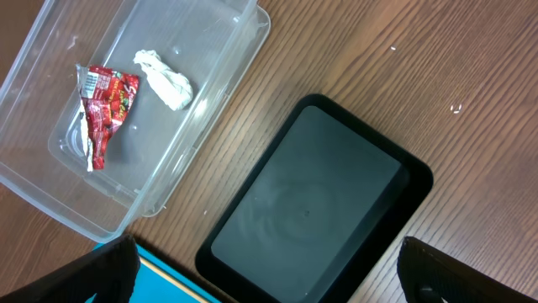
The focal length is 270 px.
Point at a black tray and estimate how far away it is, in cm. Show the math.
Location: (315, 189)
Edges: (248, 176), (376, 262)
Span in the image = √((376 − 248)² + (262 − 176)²) = 154 px
Actual span ≈ 20.4 cm
Depth = focal length × actual span / span in the image = 270 × 20.4 / 154 = 35.8 cm
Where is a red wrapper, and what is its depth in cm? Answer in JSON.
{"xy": [106, 106], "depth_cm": 34.9}
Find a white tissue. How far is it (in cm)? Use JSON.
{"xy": [165, 77], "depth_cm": 33.1}
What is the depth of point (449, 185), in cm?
35.1
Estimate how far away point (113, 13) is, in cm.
37.2
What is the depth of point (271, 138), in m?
0.366
